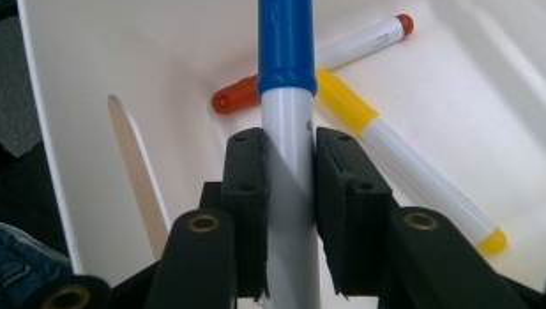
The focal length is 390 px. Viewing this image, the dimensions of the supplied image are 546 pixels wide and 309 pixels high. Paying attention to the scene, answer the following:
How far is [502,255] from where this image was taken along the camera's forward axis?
0.205 metres

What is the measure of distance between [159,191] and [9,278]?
0.215 m

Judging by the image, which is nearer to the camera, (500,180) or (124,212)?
(124,212)

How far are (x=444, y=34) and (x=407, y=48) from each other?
0.025m

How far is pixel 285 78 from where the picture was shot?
9.7 cm

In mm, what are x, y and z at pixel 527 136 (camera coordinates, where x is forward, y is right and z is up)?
(216, 140, 10)

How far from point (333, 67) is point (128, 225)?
0.545 ft

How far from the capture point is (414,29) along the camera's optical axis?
24.2 cm

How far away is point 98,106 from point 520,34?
0.773 feet

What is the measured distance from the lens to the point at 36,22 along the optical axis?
0.362 feet

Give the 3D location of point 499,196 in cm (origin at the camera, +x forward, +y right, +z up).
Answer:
(21.1, 12.0, -2.2)

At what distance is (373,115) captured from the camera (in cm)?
22.2

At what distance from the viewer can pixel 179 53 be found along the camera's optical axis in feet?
0.648

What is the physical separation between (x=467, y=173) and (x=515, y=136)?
3.5cm

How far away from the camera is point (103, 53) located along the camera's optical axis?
0.483ft

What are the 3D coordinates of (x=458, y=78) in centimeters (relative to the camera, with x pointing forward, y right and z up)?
(23.1, 11.0, 4.6)

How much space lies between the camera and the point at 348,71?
0.239 metres

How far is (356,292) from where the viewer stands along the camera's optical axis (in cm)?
7.8

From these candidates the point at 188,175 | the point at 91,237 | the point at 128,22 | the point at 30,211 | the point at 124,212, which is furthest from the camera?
the point at 30,211

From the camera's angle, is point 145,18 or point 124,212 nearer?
point 124,212

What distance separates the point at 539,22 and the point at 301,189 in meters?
0.216

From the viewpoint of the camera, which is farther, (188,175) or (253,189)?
(188,175)

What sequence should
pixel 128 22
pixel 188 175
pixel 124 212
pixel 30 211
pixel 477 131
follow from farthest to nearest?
pixel 30 211 → pixel 477 131 → pixel 188 175 → pixel 128 22 → pixel 124 212
